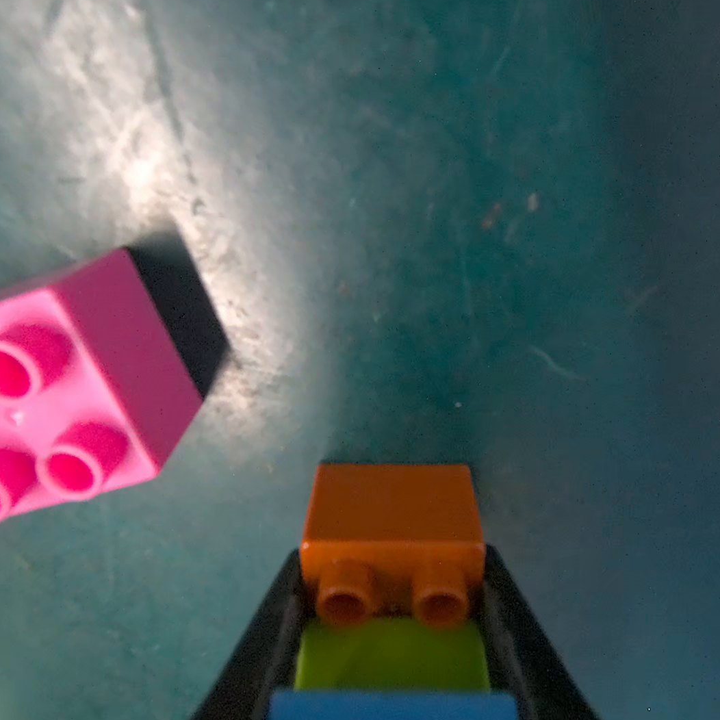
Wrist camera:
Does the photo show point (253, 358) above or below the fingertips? In the photo, point (253, 358) is above the fingertips.
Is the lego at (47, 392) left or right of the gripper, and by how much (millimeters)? Should be 53 millimeters left.
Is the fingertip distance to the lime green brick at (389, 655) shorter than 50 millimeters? yep
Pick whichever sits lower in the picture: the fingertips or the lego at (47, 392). The fingertips are lower in the picture.
